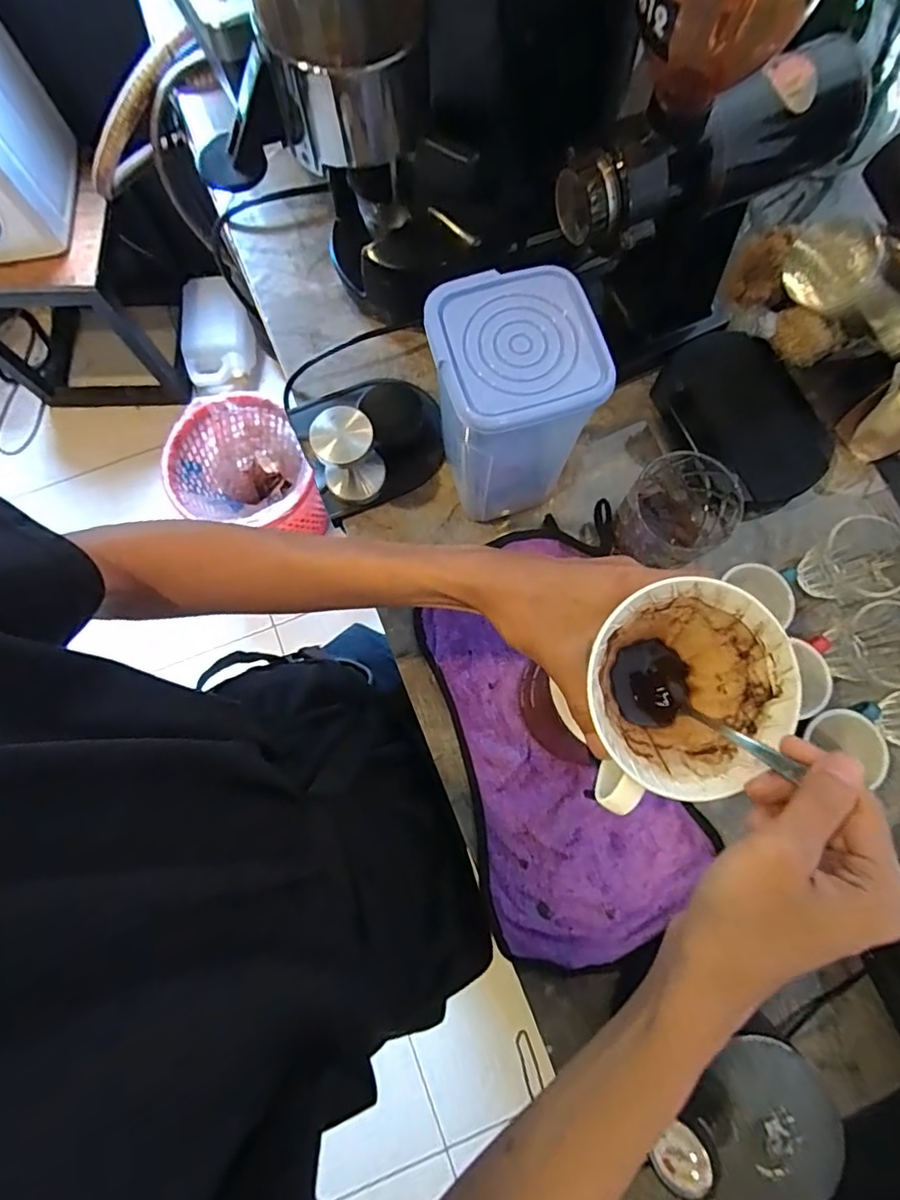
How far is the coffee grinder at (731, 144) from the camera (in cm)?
39.6
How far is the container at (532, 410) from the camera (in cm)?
44.4
